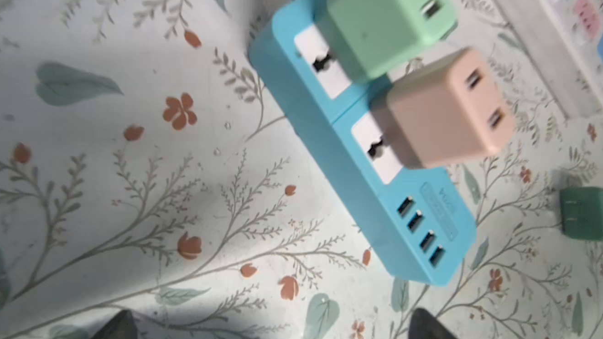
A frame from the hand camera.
Q1. If a scanner read this picture from top to bottom, which of the plug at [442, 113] or the green cube adapter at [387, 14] would get scanned last?
A1. the plug

Q2. If a crop mistakenly cut the plug out of the photo, which half was removed, left or right?
A2. right

Q3. Does a leftward nudge carry the plug toward the centre or away from the centre of the image?
A3. toward the centre

